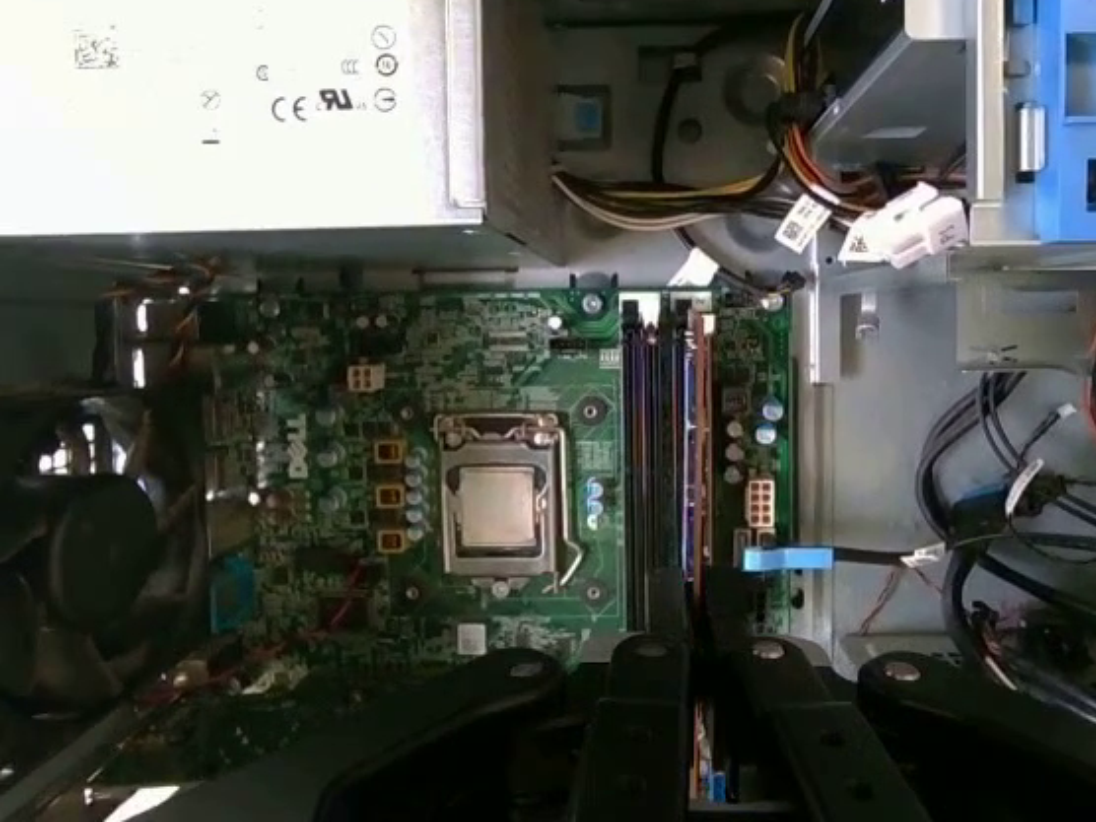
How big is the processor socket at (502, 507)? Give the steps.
Physical span ≈ 6.6 cm
Opposite edges: (498, 415), (505, 576)
Apparent span = √((505 − 498)² + (576 − 415)²) = 161 px
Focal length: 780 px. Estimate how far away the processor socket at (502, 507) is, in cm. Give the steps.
Distance from the camera = focal length × physical span / apparent span = 780 × 6.6 / 161 = 32.0 cm
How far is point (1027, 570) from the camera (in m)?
0.322
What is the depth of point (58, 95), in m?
0.172
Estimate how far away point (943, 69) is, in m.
0.188
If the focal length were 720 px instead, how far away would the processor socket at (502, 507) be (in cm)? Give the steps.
Distance from the camera = focal length × physical span / apparent span = 720 × 6.6 / 161 = 29.5 cm
